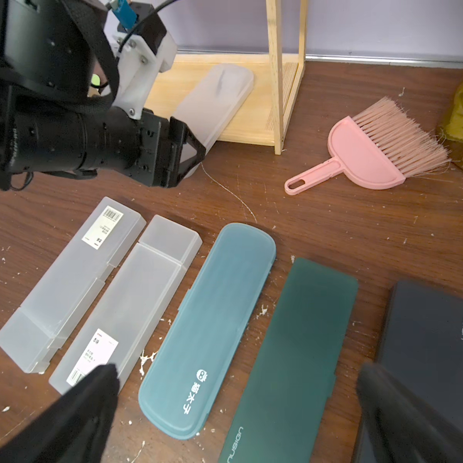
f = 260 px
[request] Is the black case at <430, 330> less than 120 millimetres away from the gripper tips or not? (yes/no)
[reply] no
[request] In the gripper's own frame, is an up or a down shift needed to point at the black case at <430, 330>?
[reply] Move down.
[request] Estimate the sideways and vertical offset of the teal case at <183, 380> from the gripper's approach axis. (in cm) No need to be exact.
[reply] You'd move 5 centimetres left and 16 centimetres down.
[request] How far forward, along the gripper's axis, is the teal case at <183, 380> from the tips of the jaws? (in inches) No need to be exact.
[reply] About 4 inches along the axis.
